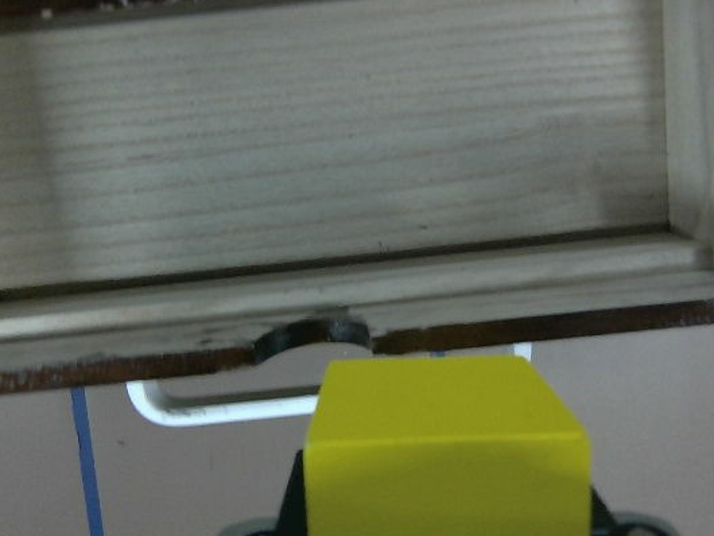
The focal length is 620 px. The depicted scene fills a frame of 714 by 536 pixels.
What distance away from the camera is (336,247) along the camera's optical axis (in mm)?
278

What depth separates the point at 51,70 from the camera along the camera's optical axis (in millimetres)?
272

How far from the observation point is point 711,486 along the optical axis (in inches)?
16.31

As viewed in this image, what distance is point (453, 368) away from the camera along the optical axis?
0.448 feet

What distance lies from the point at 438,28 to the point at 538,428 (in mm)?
200

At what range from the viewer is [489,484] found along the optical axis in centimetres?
10.4

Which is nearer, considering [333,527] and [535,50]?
[333,527]

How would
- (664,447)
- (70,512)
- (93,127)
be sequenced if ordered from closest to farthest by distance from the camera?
(93,127) < (664,447) < (70,512)

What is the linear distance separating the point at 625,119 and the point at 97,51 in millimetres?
227

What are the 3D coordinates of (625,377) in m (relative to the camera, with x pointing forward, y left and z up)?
(0.406, -0.177, -0.072)

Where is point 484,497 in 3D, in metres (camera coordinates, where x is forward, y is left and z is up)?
(0.104, -0.021, -0.038)

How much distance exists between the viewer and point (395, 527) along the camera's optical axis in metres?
0.105

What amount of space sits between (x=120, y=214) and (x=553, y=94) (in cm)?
19.5

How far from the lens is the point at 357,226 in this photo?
276mm

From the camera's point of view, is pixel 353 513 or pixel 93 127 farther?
pixel 93 127

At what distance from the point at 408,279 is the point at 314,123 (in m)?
0.082

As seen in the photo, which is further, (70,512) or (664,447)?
(70,512)

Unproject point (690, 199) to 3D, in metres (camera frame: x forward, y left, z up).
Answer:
(0.245, -0.134, 0.027)

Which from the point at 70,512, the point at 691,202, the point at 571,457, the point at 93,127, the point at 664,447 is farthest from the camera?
the point at 70,512

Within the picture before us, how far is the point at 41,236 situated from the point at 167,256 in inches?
2.27

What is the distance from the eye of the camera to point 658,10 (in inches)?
9.90

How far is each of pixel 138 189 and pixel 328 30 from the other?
10.8 centimetres

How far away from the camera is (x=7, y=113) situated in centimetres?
27.6
